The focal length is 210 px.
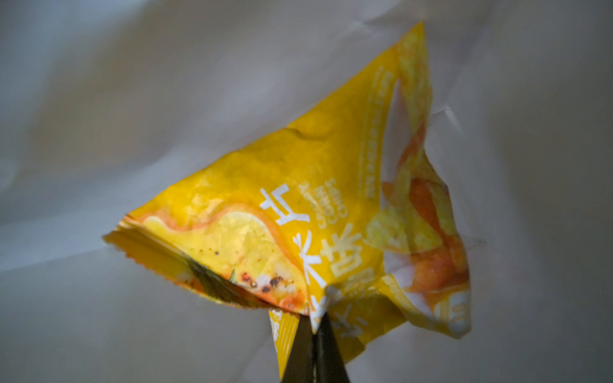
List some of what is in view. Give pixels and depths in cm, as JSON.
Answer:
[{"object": "yellow packet", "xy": [298, 205], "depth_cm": 6.5}]

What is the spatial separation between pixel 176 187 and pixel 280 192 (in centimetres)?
3.8

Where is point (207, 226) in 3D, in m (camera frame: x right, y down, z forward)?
(-0.034, 0.008, 0.070)

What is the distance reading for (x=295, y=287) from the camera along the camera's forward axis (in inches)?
3.35

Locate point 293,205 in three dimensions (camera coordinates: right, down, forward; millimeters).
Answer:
(-5, 2, 65)

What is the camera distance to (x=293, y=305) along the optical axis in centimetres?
8.5

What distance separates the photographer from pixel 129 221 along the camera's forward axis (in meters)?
0.074

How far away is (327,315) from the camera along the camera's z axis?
3.34 inches

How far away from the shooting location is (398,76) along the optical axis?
0.069 metres

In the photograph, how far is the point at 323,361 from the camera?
0.067 meters

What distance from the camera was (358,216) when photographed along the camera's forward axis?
0.071 m

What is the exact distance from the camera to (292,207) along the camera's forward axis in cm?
6.5

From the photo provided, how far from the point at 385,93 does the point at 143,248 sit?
0.090 meters

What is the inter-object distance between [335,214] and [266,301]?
4.0cm

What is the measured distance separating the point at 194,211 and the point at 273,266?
0.101 feet
